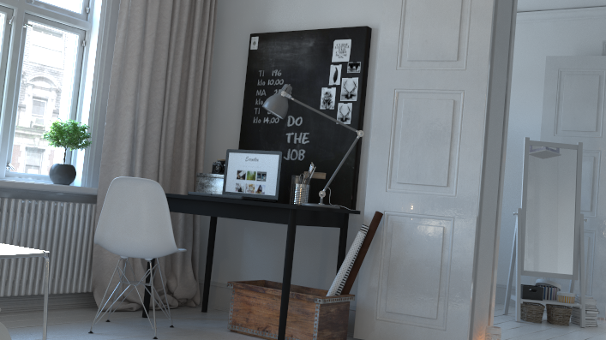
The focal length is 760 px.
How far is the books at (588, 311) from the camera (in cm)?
618.5
